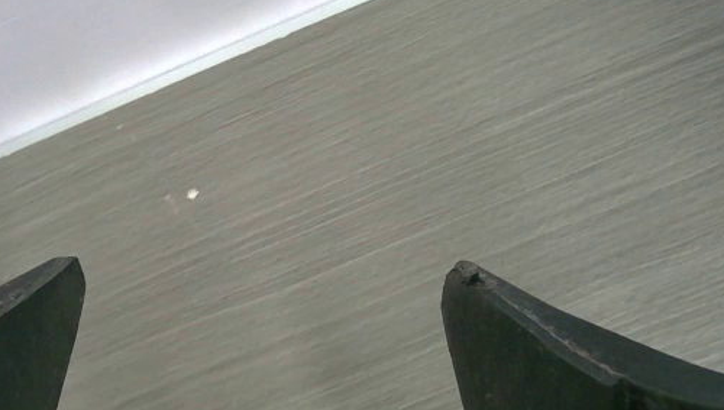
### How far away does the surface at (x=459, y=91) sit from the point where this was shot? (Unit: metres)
~0.45 m

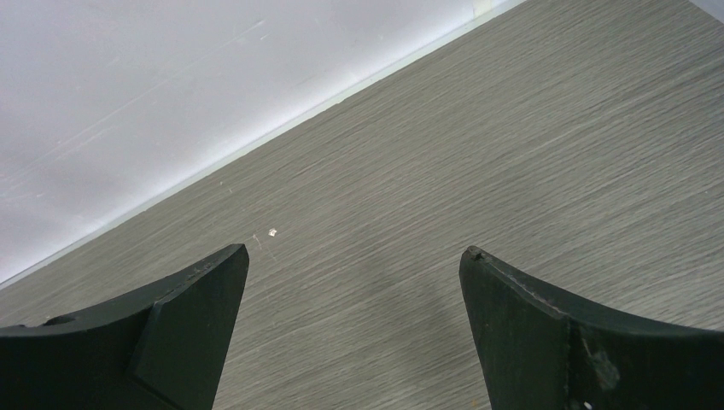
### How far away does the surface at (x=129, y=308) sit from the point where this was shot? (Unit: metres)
~0.08 m

